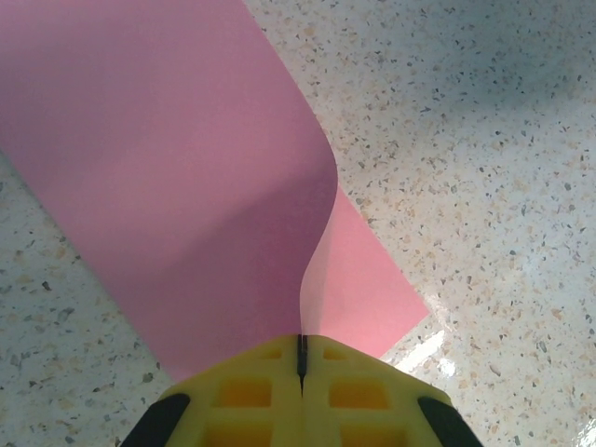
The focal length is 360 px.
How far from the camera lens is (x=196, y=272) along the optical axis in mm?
137

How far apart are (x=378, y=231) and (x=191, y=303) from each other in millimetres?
80

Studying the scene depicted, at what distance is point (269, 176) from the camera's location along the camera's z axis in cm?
14.7

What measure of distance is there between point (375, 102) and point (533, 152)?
8.2 cm

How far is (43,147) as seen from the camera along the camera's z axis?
13.3cm

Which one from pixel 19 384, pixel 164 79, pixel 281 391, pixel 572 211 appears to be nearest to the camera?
pixel 281 391

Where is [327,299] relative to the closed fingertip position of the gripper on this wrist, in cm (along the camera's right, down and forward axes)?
(1.1, -0.4, 5.3)

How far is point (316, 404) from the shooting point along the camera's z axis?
0.06 m

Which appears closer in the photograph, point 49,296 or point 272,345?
point 272,345

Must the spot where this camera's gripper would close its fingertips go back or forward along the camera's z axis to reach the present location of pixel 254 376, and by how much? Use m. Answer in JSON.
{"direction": "back", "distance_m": 0.024}

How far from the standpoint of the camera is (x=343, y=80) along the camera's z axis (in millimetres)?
159

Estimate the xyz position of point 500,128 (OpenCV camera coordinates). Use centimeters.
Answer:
(9.7, -4.5, 17.2)

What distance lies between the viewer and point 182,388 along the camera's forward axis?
6.4 centimetres

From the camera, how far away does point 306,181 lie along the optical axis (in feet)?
0.49

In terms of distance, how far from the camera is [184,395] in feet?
0.20

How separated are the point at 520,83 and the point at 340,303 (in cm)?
14.1

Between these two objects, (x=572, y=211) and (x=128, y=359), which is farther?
(x=572, y=211)

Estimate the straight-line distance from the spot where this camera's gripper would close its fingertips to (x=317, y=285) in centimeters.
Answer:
5.4

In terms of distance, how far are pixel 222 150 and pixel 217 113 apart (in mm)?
16

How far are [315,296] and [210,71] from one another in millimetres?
101

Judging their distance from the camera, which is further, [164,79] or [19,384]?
[164,79]

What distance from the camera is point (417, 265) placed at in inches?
6.09

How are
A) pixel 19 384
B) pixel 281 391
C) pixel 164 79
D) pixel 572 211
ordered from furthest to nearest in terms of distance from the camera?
pixel 572 211 → pixel 164 79 → pixel 19 384 → pixel 281 391

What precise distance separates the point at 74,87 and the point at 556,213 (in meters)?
0.22

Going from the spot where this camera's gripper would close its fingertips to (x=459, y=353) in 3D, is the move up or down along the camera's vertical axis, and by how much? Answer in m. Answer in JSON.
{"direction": "down", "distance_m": 0.021}

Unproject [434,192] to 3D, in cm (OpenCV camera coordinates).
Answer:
(6.1, -1.4, 16.1)

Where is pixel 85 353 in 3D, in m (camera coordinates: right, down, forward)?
(-0.075, 0.046, 0.127)
